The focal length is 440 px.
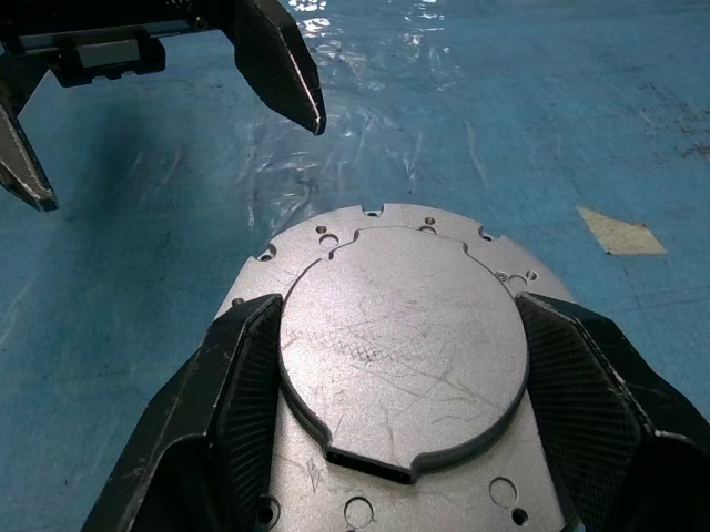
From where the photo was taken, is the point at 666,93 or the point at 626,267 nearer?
the point at 626,267

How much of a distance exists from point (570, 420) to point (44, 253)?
18.7cm

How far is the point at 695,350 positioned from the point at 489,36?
0.817 feet

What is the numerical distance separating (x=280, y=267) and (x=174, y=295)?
2.51 inches

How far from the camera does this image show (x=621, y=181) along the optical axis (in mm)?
200

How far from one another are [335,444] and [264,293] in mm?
43

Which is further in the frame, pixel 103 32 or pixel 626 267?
pixel 626 267

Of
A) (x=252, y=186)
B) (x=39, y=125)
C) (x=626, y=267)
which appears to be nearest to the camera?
(x=626, y=267)

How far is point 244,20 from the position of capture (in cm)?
13.4

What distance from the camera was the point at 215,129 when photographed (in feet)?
0.74

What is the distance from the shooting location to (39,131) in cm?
22.3

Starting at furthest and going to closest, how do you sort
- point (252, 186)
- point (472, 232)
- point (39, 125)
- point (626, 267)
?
point (39, 125) > point (252, 186) > point (626, 267) > point (472, 232)

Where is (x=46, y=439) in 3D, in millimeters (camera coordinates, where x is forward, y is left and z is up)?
(124, 87, -50)

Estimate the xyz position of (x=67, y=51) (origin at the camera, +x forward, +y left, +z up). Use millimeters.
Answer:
(134, 88, 67)

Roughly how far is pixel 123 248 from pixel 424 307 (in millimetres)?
130

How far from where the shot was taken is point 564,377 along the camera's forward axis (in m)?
0.08

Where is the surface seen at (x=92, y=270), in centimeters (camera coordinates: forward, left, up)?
(16.4, 9.7, -0.2)

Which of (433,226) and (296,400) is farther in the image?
(433,226)

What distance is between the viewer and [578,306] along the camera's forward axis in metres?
0.09

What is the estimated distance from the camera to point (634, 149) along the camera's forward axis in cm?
21.6

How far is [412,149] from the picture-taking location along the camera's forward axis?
21.6 centimetres

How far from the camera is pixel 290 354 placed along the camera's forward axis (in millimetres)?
91
